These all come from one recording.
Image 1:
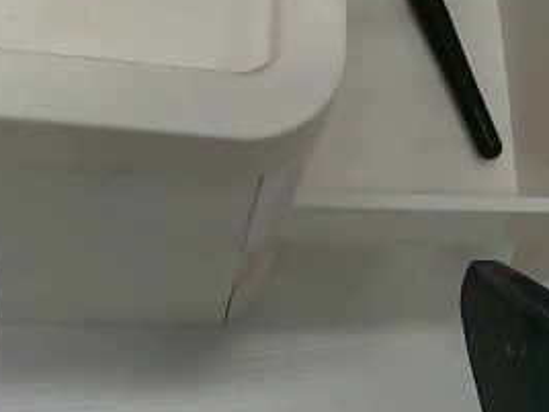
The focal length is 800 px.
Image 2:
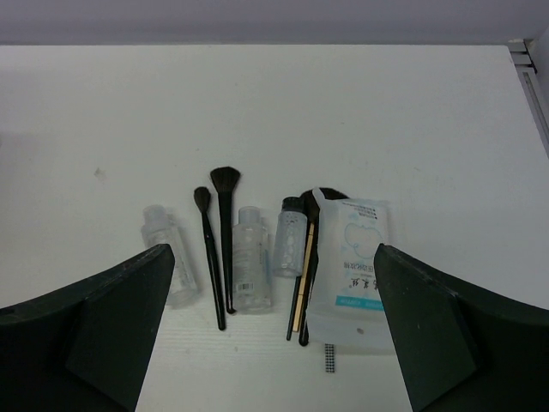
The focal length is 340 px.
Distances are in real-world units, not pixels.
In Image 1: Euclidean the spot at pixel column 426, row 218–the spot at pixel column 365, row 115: 17 cm
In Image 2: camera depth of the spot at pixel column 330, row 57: 55 cm
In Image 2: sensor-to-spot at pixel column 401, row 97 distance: 50 cm
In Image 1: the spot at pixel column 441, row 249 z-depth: 42 cm
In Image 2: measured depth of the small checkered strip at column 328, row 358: 35 cm
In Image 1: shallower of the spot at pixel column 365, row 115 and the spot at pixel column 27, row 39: The spot at pixel column 27, row 39
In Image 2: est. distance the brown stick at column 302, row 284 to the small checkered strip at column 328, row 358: 8 cm
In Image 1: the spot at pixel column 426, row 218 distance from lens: 28 cm
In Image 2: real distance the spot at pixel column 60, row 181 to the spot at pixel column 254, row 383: 37 cm
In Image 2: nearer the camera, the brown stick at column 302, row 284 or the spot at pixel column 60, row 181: The brown stick at column 302, row 284
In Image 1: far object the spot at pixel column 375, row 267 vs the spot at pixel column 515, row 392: The spot at pixel column 375, row 267
